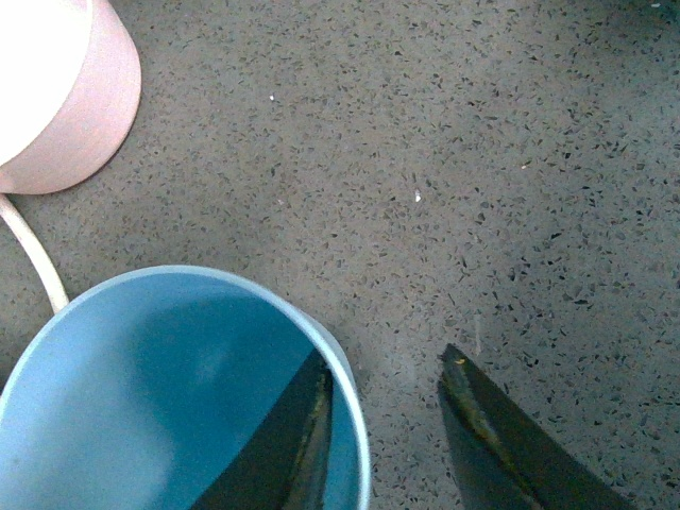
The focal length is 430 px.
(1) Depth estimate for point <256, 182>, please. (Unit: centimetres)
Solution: Roughly 18.4 centimetres from the viewpoint.
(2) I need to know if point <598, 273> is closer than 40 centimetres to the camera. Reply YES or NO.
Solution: YES
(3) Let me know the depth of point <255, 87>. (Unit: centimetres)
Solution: Its depth is about 19.2 centimetres.
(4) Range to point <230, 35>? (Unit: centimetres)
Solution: Roughly 20.0 centimetres.
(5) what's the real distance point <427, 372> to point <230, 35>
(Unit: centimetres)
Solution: Around 17.6 centimetres, point to point.
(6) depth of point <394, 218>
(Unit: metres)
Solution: Depth: 0.169 metres.
